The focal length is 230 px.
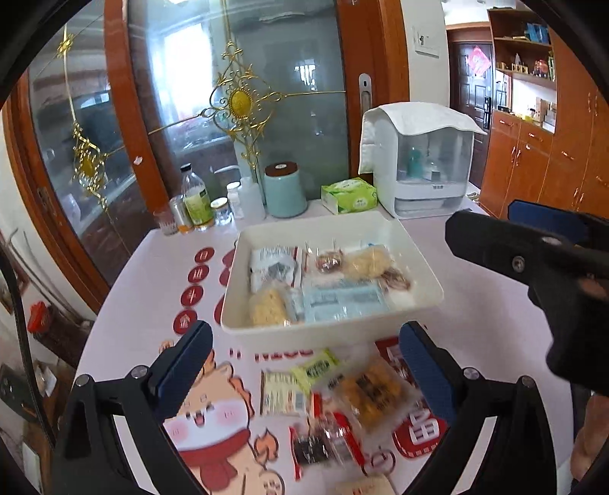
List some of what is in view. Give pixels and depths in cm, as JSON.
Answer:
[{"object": "white cloth-draped appliance", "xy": [426, 167], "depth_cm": 49.5}, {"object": "white tray", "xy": [342, 225], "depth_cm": 47.3}, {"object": "teal canister", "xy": [283, 190], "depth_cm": 58.7}, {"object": "green tissue box", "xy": [348, 196], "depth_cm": 58.6}, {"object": "orange-yellow packet", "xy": [369, 392], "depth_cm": 24.3}, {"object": "brown pastry", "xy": [329, 261], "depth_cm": 45.1}]

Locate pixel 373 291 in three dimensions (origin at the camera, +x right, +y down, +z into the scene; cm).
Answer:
(11.7, 5.6, 37.4)

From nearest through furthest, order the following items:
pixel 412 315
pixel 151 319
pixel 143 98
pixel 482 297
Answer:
pixel 412 315 → pixel 482 297 → pixel 151 319 → pixel 143 98

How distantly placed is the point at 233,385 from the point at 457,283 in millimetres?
453

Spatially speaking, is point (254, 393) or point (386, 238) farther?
point (386, 238)

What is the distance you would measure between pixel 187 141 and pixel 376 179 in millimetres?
562

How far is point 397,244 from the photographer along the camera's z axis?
17.19 inches

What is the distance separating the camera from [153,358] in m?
0.342

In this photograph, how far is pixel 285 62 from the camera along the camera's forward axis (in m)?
0.466

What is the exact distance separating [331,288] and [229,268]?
9.77 inches

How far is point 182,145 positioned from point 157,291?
0.429m

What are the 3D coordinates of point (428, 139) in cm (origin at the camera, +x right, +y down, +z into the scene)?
(30.0, -28.3, 45.1)

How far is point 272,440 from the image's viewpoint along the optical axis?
24.0cm

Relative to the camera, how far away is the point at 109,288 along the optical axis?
0.934 meters

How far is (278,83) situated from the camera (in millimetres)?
506

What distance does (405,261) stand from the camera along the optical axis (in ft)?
1.338

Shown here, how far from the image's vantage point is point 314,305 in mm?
355

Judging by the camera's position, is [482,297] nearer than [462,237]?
No
